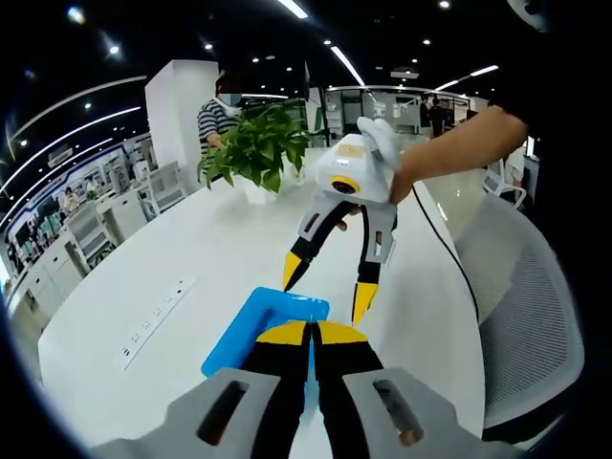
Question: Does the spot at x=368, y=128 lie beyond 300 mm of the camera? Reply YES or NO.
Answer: NO

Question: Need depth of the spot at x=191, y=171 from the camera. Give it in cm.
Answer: 257.3 cm.

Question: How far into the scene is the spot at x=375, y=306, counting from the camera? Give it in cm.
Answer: 30.9 cm.

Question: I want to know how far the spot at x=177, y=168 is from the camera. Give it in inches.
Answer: The spot at x=177, y=168 sits about 80.9 in away.

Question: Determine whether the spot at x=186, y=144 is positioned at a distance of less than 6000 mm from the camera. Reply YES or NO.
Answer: YES

